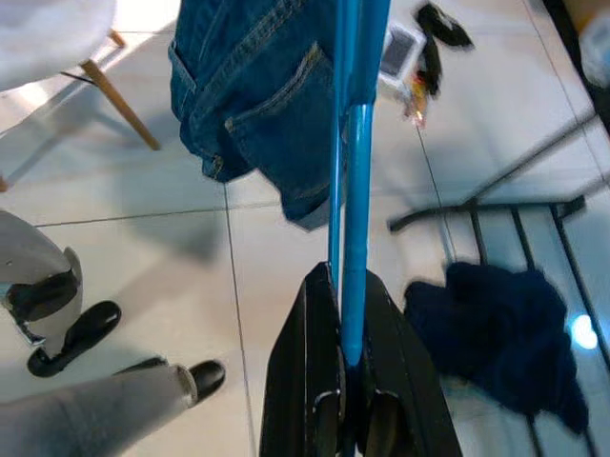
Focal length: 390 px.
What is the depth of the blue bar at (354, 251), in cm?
6.8
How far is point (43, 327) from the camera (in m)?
0.535
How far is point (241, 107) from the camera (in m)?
0.343
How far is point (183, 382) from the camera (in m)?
0.468
